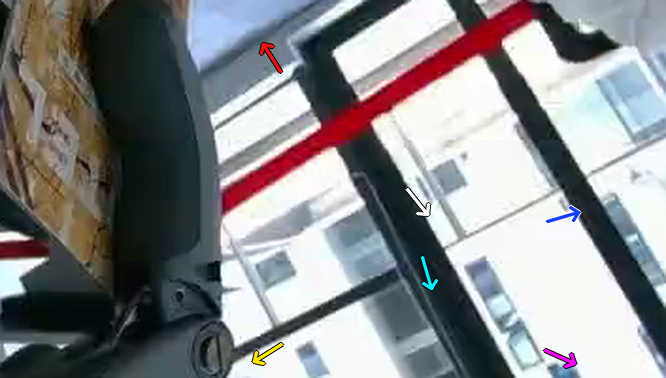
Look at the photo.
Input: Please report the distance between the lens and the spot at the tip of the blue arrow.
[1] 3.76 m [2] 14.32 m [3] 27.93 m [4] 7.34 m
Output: 1
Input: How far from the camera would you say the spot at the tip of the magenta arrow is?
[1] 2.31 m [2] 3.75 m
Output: 2
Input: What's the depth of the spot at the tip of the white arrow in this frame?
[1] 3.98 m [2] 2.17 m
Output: 1
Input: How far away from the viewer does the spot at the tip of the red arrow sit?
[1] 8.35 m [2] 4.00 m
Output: 2
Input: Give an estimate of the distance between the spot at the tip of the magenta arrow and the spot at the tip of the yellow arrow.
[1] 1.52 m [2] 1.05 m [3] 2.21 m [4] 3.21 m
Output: 1
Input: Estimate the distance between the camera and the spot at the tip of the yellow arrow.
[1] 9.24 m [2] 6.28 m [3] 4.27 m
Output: 3
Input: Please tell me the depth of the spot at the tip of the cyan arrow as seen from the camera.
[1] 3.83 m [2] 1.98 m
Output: 1
